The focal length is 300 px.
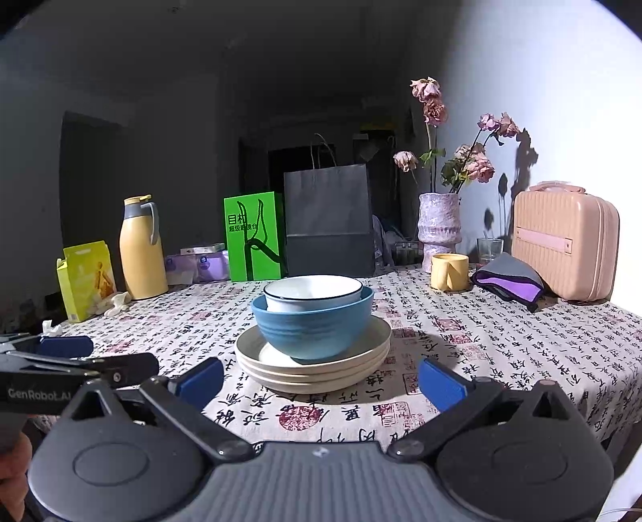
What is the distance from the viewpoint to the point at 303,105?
3771mm

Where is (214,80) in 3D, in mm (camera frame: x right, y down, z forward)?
(-1208, -2364, 2597)

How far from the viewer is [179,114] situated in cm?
265.5

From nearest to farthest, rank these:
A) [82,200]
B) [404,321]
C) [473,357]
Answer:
[473,357] < [404,321] < [82,200]

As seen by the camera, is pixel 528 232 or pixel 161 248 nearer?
pixel 528 232

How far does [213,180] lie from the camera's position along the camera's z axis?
114.85 inches

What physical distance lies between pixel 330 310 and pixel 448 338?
0.236m

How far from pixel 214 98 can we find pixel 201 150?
2.075 feet

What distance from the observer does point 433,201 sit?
813mm

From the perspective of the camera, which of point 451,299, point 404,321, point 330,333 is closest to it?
point 330,333

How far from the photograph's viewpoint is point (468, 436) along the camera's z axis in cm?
5.7

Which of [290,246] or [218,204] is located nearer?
[290,246]

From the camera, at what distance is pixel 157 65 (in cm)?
232.4

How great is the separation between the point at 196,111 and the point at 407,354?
342.5 cm

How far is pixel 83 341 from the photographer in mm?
200

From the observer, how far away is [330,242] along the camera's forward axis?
2.877 ft

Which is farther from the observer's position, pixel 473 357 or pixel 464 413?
pixel 473 357

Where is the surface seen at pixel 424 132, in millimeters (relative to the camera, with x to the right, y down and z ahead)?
(799, -1221, 1987)

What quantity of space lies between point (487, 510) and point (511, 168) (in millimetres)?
1204

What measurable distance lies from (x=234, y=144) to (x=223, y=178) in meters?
0.627

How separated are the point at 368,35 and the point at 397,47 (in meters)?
0.345

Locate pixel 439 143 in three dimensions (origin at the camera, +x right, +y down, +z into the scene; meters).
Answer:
(0.789, -0.982, 1.723)

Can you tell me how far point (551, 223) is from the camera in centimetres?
52.4
